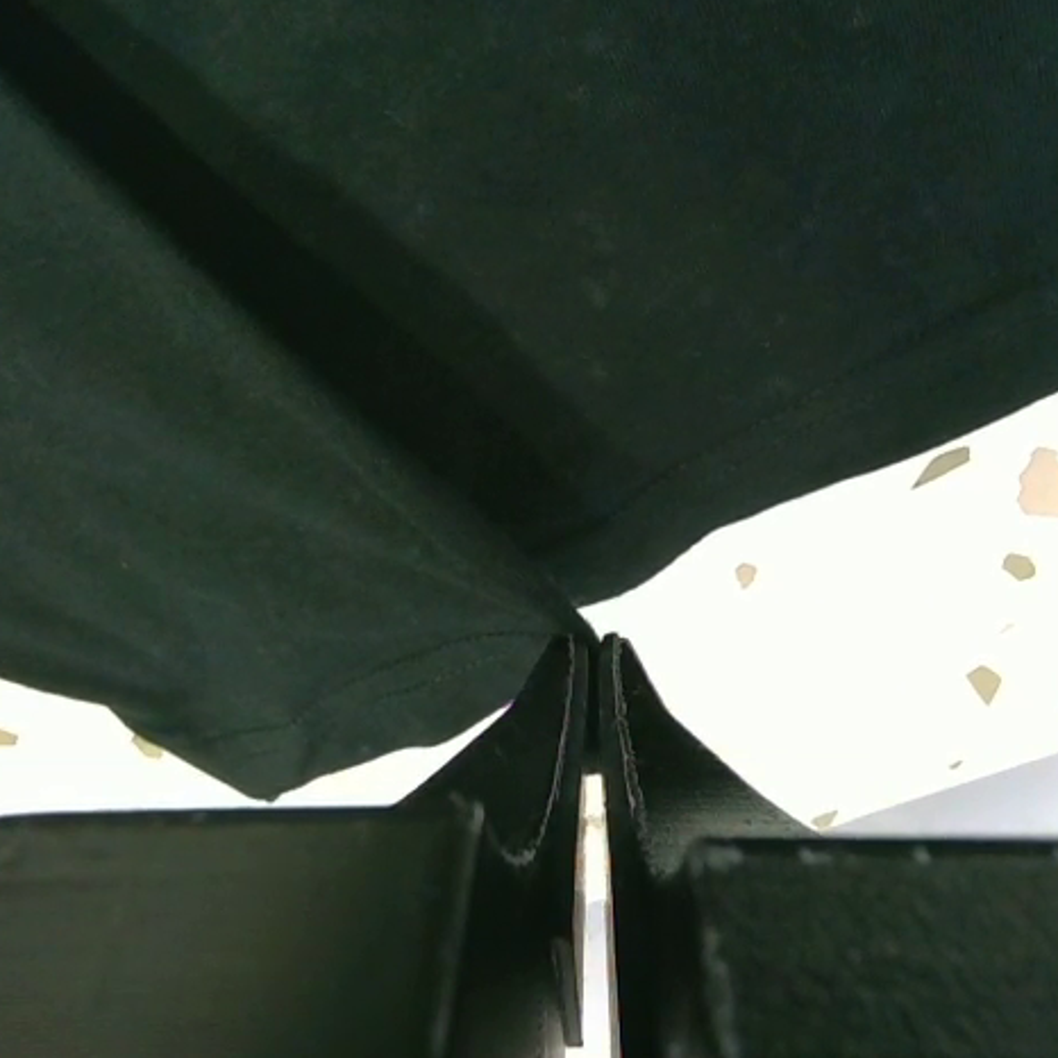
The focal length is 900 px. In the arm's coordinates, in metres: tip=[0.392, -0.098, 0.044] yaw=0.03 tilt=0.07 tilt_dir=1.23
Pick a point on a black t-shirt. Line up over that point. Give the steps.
Black t-shirt: at (323, 332)
Spot straight below the gripper: (590, 522)
Gap right in the image ≈ -0.042 m
Gap up in the image ≈ 0.041 m
Image right, in the arm's axes = (cos(yaw), sin(yaw)) = (cos(0.03), sin(0.03)) = (1.000, 0.030)
Image up, in the arm's axes = (-sin(yaw), cos(yaw)) = (-0.030, 1.000)
Move = gap right * image right + gap up * image up = -0.042 * (1.000, 0.030) + 0.041 * (-0.030, 1.000) = (-0.043, 0.040) m
Target = tip + move = (0.392, -0.098) + (-0.043, 0.040) = (0.349, -0.058) m
Length of the move = sqrt((-0.043)^2 + 0.040^2) = 0.059 m
Lined up before moving (within 0.02 m)? 0.059 >= 0.02, so no
